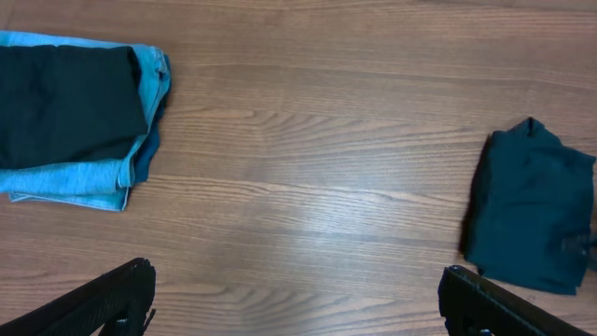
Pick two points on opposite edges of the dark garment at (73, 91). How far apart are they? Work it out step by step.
Actual size ≈ 15.3 cm
Opposite edges: (73, 47), (73, 161)
Apparent size = 161 - 47 = 114 px
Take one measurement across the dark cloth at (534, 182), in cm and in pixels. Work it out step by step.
Actual size ≈ 25.6 cm
Opposite edges: (522, 284), (542, 124)
Apparent size = √((542 - 522)² + (284 - 124)²) = 161 px
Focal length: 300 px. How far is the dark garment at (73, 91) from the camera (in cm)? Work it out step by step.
Depth = focal length · actual size / apparent size = 300 · 15.3 / 114 = 40.3 cm
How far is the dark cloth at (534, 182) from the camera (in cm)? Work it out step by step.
Depth = focal length · actual size / apparent size = 300 · 25.6 / 161 = 47.7 cm
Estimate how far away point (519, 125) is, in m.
0.504
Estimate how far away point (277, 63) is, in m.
0.541
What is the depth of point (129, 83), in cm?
39.8
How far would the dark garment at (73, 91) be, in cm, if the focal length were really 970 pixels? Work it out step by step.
Depth = focal length · actual size / apparent size = 970 · 15.3 / 114 = 130.2 cm
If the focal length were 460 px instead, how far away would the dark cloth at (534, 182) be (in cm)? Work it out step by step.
Depth = focal length · actual size / apparent size = 460 · 25.6 / 161 = 73.1 cm
